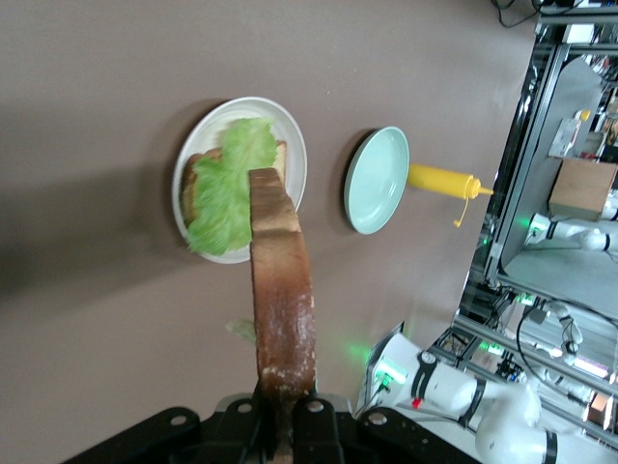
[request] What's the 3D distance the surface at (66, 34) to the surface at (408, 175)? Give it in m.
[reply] 0.67 m
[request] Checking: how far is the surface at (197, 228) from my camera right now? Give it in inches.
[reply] 16 in
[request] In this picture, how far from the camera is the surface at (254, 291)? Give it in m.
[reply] 0.12 m
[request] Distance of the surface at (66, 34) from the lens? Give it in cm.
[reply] 29 cm
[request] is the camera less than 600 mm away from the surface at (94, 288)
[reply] Yes
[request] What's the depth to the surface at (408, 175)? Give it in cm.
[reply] 83 cm
